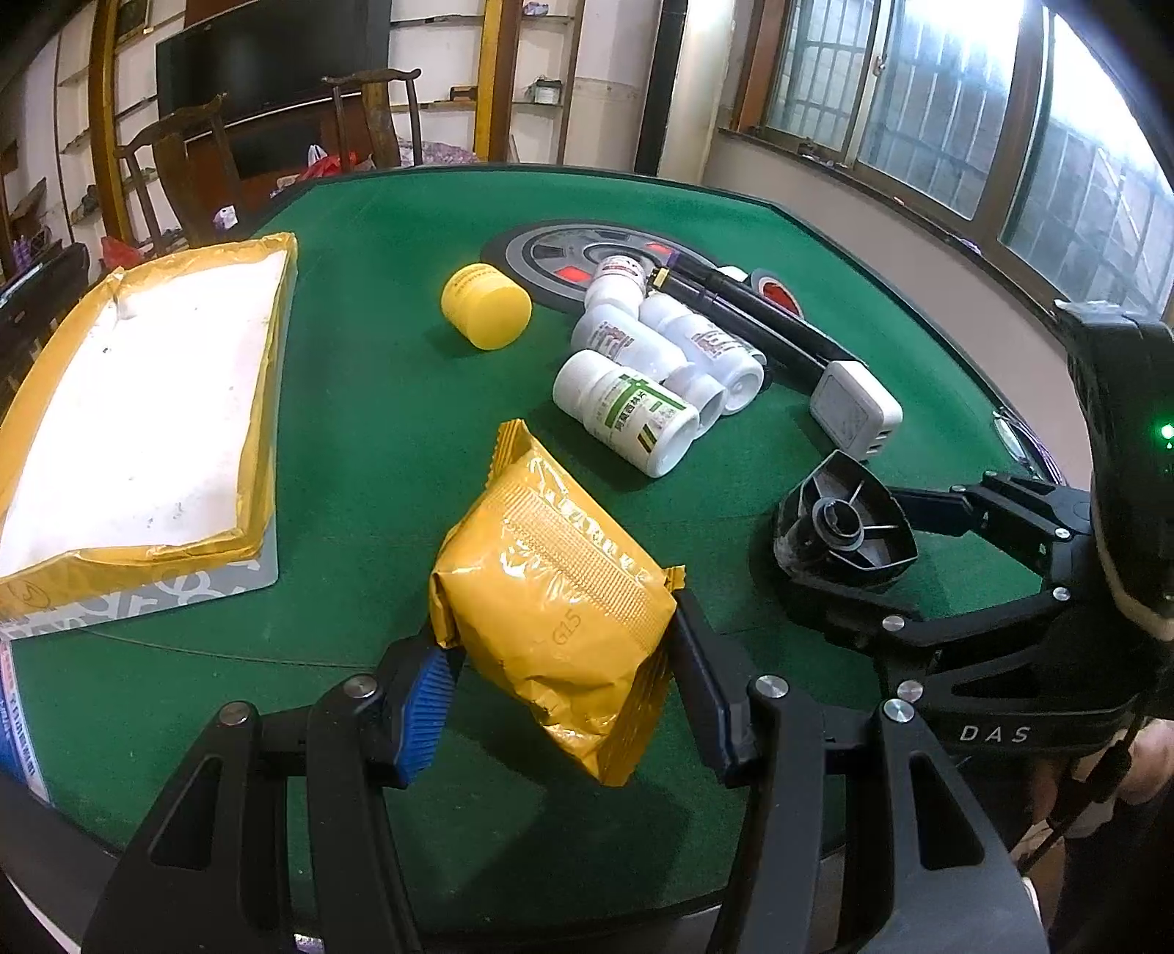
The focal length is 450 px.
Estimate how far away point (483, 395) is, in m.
0.217
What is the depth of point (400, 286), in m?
0.290
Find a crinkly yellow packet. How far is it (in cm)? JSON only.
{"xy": [550, 587], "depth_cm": 9.5}
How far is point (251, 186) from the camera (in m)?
1.490
